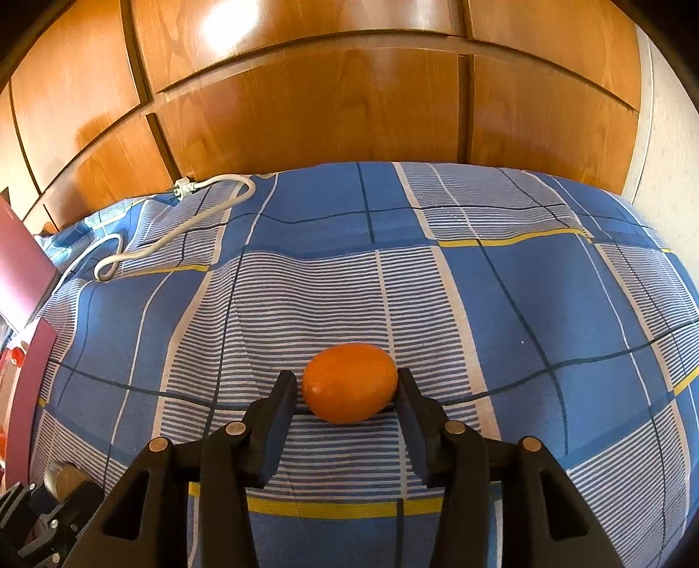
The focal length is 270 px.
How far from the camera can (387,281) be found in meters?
0.160

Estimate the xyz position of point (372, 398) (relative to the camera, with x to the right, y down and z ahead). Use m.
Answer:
(0.011, 0.036, 0.097)

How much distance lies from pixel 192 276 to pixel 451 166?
283 millimetres

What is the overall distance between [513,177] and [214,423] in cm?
35.6

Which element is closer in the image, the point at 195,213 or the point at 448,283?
the point at 448,283

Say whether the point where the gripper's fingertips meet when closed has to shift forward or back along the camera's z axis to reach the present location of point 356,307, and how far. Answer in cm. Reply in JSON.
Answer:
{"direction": "forward", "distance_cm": 2.1}

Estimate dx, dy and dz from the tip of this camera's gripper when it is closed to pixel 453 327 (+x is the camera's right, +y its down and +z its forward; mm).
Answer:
(57, -24, 3)

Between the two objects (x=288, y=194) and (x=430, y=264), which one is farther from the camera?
(x=288, y=194)

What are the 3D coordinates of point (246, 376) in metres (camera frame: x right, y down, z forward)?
(-0.051, 0.038, 0.130)

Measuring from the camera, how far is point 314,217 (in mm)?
211

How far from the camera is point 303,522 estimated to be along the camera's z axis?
0.266 feet

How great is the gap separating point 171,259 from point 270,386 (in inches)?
6.71

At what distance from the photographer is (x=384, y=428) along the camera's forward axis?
0.105 meters

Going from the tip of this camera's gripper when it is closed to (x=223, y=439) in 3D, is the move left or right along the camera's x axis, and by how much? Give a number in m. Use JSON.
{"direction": "left", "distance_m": 0.038}

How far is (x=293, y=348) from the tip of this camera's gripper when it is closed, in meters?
0.032

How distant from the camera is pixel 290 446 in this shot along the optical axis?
0.105 meters

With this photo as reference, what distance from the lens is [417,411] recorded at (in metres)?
0.085

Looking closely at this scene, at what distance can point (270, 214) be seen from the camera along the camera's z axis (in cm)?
21.4

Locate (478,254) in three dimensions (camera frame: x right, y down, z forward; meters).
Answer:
(0.092, -0.033, 0.164)

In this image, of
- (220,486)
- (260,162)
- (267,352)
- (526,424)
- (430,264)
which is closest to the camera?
(220,486)

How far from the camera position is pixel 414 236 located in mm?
183

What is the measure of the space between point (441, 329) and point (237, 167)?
12.24 inches

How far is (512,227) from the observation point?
178 mm

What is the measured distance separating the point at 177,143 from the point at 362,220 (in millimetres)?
281

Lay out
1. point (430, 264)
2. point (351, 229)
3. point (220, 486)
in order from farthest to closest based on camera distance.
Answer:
point (351, 229), point (430, 264), point (220, 486)

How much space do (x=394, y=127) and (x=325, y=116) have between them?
82 mm
